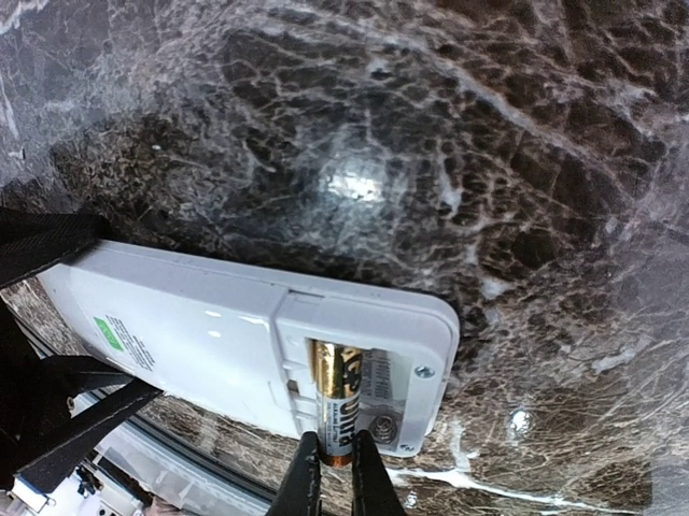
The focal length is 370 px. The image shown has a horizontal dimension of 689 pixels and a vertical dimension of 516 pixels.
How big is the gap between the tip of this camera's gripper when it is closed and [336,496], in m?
0.107

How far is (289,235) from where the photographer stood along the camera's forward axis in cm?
7.8

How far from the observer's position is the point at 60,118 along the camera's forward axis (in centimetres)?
8.2

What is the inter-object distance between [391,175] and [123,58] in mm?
65

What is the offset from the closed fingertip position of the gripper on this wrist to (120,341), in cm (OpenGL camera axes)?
(-6.9, 2.6, -0.8)

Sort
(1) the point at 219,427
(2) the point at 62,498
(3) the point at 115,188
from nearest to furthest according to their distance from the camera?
(3) the point at 115,188, (1) the point at 219,427, (2) the point at 62,498

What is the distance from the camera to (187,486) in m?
0.310

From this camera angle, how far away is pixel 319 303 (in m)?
0.072

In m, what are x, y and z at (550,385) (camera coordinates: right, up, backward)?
(0.053, -0.031, -0.076)

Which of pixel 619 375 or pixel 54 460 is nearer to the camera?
pixel 619 375

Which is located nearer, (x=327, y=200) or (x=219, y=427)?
(x=327, y=200)

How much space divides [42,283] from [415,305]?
4.93 inches

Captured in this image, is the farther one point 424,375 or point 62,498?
point 62,498

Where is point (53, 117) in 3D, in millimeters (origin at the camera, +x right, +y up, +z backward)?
(-85, 43, -83)

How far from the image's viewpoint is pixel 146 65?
0.211ft

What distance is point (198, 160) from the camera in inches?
2.92

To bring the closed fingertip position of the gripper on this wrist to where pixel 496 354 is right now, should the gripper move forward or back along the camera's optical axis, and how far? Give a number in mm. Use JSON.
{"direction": "back", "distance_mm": 17}

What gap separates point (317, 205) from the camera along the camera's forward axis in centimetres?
7.1

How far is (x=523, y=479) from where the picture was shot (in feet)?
0.345

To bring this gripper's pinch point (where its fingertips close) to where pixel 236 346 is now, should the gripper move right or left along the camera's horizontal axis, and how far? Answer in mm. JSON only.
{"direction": "left", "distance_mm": 22}

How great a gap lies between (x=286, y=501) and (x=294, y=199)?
6.0cm

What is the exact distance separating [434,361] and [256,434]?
117 mm

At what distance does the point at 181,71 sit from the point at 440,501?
180 millimetres

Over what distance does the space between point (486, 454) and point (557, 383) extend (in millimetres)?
43

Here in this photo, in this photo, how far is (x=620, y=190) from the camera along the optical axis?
1.87 inches

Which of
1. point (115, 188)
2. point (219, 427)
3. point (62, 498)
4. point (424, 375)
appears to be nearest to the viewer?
point (424, 375)

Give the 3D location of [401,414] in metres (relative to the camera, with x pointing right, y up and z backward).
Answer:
(0.016, -0.038, -0.084)
